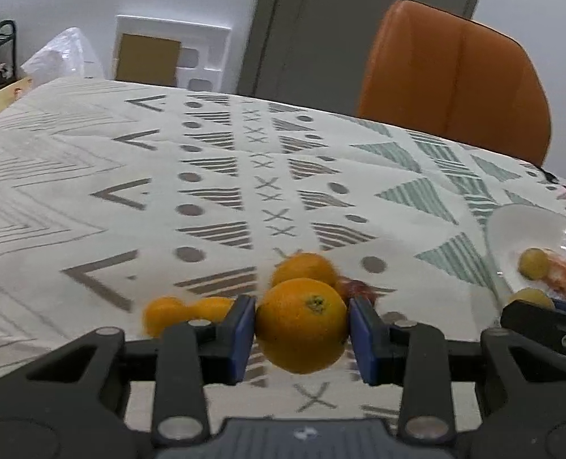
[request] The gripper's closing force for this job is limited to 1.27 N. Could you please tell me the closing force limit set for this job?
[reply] The closing force limit is 1.27 N.
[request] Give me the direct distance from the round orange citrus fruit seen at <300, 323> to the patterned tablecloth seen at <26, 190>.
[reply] 240 mm.
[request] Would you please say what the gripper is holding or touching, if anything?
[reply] The gripper is holding a round orange fruit between its two fingers.
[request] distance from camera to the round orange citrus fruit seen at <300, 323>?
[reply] 130 mm.
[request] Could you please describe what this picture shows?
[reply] A black gripper has a round orange fruit between its fingers above a table with a patterned cloth, with more fruit behind it, a white bowl at the right and a brown chair back in the background.
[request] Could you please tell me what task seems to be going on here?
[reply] Picking up fruit.
